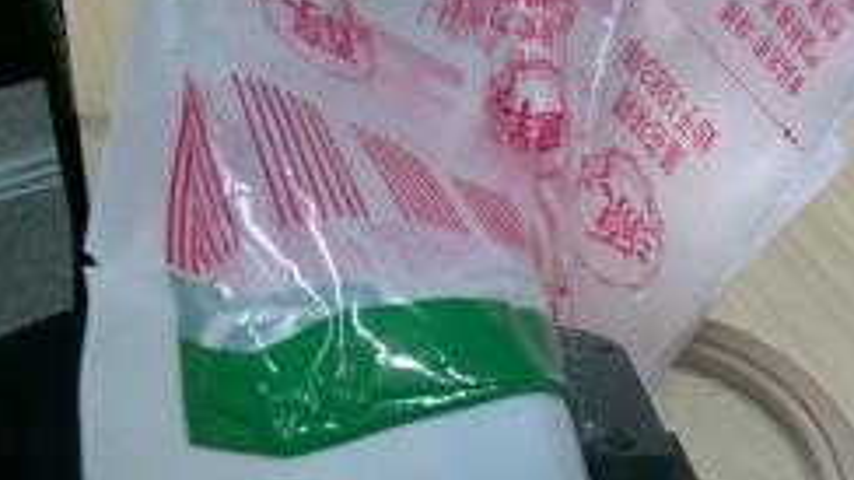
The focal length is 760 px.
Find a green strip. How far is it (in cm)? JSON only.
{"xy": [386, 366], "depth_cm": 8.2}
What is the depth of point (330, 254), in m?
0.086
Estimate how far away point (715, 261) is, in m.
0.136
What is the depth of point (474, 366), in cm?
8.4
